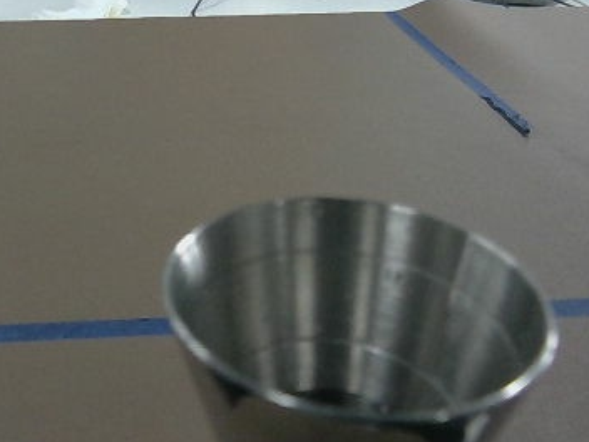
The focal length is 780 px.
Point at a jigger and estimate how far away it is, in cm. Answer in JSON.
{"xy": [363, 337], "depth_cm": 11.9}
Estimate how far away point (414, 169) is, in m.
0.390
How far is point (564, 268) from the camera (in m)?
0.309
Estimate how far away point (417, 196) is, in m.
0.364
